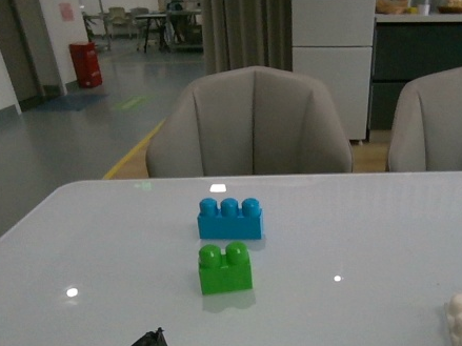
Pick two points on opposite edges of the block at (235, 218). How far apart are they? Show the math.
Actual size ≈ 9.6 cm
Endpoints: (198, 218), (262, 218)
Size in pixels = 262 - 198 = 64 px
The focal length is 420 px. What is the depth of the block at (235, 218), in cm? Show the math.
Depth = focal length * actual size / size in pixels = 420 * 9.6 / 64 = 63.0 cm
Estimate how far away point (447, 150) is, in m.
0.973
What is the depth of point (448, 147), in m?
0.972
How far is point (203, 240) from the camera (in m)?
0.648
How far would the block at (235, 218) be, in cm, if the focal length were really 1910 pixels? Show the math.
Depth = focal length * actual size / size in pixels = 1910 * 9.6 / 64 = 286.5 cm
